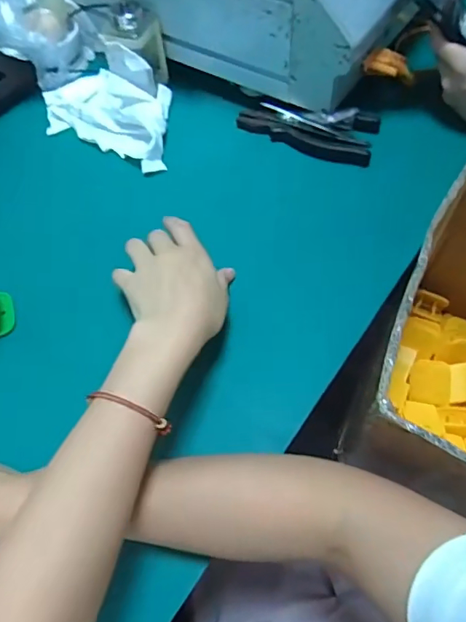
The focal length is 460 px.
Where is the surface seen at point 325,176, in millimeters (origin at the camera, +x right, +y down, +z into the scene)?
(98, -142, 486)

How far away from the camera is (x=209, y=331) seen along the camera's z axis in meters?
0.33

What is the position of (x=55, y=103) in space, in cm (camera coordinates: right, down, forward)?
(-20.8, -24.3, 54.0)

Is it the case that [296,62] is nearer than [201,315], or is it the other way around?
[201,315]

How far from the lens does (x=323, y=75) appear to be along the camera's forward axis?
0.45 m

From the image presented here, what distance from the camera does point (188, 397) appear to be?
37.7cm

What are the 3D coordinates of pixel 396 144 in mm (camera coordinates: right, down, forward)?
(177, -180, 499)

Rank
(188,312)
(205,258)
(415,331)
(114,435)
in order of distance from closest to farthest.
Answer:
(114,435) → (188,312) → (205,258) → (415,331)

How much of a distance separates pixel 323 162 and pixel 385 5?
151mm

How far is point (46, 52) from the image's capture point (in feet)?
1.78

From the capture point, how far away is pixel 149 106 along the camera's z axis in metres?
0.53

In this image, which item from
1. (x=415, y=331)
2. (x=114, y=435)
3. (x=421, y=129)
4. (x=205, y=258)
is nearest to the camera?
(x=114, y=435)

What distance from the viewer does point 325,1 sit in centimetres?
40.1

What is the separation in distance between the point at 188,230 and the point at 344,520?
0.817 ft

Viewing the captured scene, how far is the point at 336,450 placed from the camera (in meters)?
0.41

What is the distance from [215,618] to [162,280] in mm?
362

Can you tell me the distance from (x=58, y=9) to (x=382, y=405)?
59.9cm

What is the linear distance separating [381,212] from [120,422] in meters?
0.32

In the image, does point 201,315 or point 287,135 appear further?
point 287,135

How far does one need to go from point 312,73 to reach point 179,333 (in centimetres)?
31.4

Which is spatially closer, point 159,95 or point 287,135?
point 287,135

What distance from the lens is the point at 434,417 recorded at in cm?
55.7

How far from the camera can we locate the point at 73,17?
1.908ft
